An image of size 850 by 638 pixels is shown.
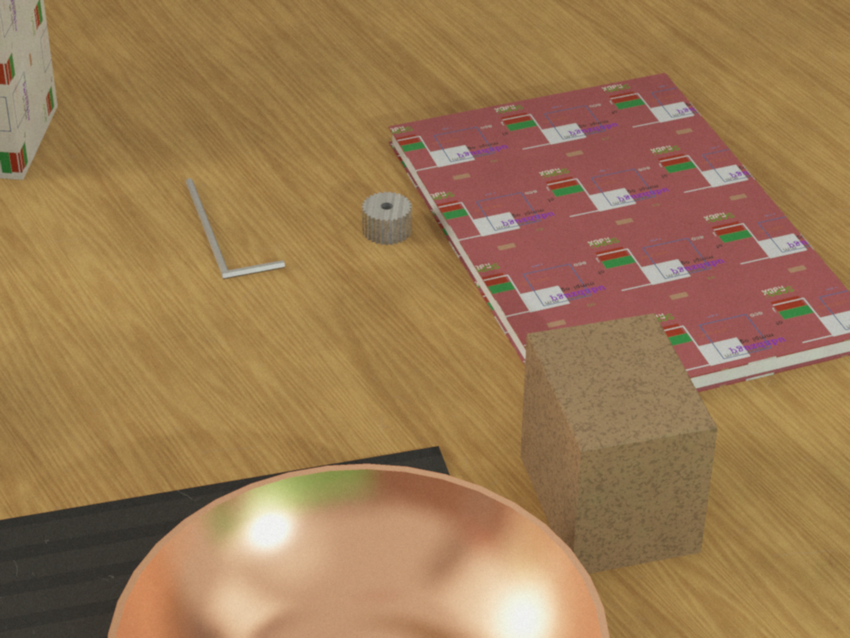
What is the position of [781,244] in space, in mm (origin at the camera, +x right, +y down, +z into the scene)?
(175, -36, 974)

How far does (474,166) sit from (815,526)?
28.5cm

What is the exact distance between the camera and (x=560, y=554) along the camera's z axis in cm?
76.3

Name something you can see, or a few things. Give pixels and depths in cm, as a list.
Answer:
- gear [387,218]: 98.1 cm

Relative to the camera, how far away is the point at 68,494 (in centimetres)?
85.1

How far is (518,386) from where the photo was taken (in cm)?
90.7

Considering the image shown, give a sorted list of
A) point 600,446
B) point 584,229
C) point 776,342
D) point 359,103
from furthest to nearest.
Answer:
point 359,103
point 584,229
point 776,342
point 600,446

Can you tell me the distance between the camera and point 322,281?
967 millimetres

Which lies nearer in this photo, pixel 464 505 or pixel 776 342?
pixel 464 505

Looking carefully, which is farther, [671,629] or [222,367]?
[222,367]

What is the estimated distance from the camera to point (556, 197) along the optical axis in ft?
3.291

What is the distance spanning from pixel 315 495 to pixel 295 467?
0.229 feet

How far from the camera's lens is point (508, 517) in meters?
0.781

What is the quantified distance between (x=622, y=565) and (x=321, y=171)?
315mm

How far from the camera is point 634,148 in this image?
103.8cm

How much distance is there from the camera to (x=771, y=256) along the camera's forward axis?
3.169 feet

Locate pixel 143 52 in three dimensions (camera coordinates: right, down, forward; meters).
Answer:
(-0.160, -0.151, 1.128)

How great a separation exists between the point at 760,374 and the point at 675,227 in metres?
0.105
